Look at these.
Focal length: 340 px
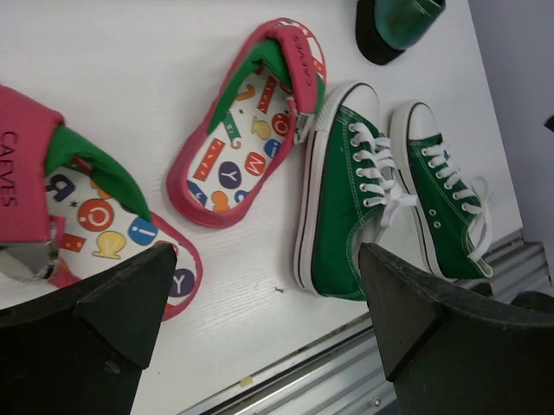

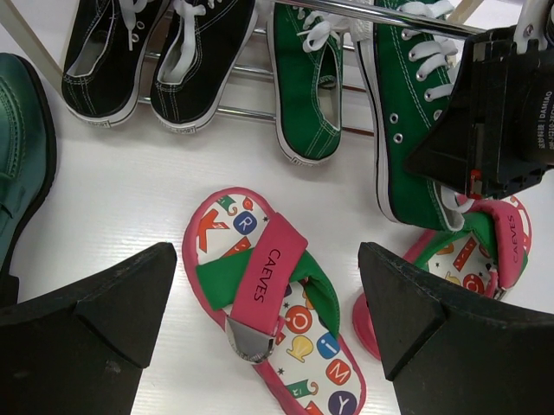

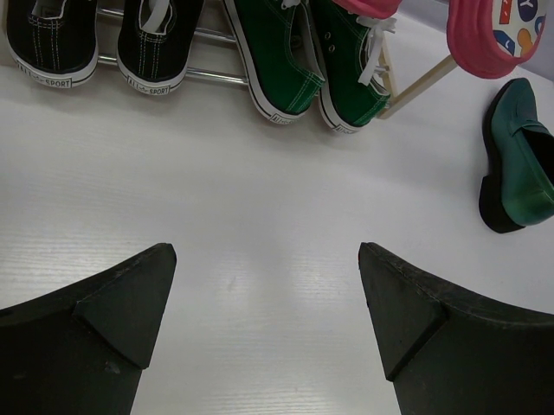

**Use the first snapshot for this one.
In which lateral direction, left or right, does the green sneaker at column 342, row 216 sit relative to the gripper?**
right

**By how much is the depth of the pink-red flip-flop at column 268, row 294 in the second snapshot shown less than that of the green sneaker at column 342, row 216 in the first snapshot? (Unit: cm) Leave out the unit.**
7.8

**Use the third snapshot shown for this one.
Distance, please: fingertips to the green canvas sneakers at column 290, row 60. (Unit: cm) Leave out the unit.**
26.4

